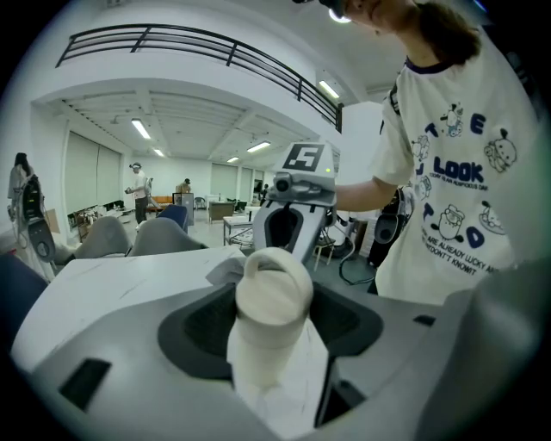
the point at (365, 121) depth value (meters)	2.35
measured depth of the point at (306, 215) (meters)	0.16
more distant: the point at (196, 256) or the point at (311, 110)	point at (311, 110)
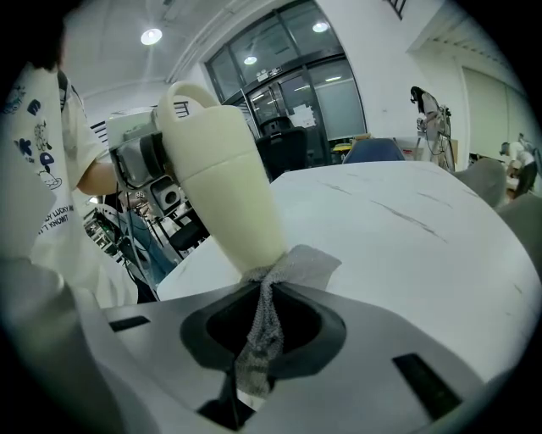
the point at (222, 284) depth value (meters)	0.18
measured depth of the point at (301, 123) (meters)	2.47
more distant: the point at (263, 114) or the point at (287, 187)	point at (263, 114)
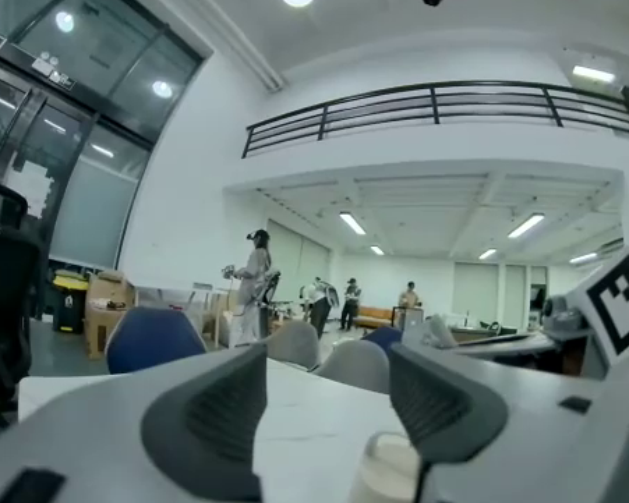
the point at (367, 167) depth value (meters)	2.11
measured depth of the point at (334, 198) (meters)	3.61
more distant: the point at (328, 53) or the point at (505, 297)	point at (505, 297)
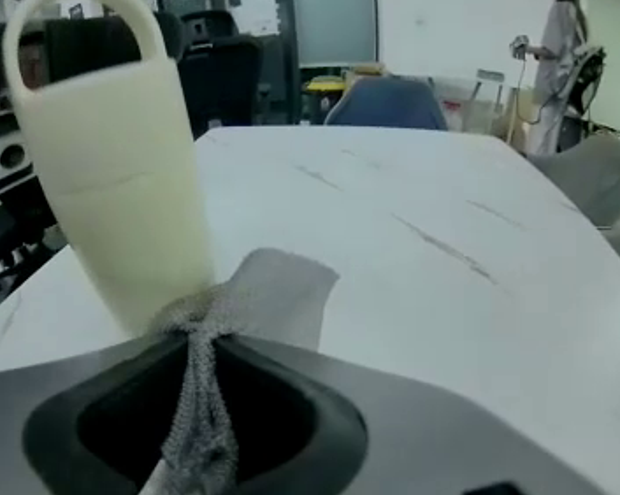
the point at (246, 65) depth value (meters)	0.96
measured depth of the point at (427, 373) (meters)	0.19
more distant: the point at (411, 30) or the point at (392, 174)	point at (411, 30)
